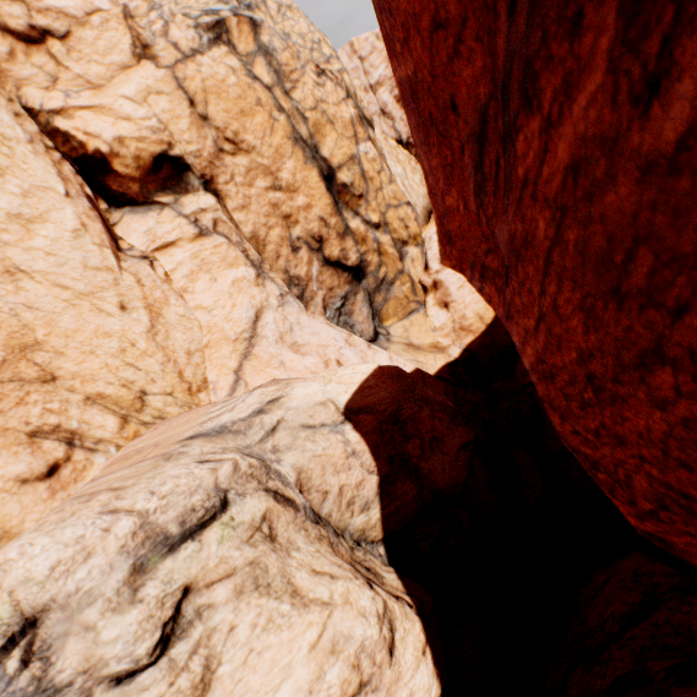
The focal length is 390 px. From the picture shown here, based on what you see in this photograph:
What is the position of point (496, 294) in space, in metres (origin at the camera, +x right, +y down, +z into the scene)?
(1.67, -0.61, 4.37)

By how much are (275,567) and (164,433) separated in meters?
4.02

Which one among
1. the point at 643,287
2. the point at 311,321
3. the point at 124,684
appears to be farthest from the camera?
the point at 311,321

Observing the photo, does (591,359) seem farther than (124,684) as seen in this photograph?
No

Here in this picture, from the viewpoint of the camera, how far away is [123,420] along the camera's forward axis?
1007cm

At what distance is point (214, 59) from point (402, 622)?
2179 cm

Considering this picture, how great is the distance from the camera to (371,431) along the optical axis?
7.62 metres

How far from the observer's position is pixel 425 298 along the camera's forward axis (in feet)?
79.9

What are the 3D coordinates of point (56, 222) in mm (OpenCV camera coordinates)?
(-8711, -3773, 12050)

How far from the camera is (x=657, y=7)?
4.15 ft

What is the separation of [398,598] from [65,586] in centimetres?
463

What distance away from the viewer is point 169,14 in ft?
57.2

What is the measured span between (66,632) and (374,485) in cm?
499

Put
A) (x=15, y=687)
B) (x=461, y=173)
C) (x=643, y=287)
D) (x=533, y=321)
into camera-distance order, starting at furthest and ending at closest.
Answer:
(x=15, y=687), (x=461, y=173), (x=533, y=321), (x=643, y=287)

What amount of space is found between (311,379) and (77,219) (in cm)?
984

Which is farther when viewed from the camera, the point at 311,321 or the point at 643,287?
the point at 311,321

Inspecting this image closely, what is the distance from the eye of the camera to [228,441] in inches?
284

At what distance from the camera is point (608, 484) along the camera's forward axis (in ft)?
9.13

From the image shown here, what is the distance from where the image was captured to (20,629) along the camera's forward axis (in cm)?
442

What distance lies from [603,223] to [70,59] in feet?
69.7

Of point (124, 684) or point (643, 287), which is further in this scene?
point (124, 684)

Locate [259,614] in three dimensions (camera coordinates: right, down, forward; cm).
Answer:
(-121, 360, 531)

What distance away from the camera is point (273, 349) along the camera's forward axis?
13184 millimetres
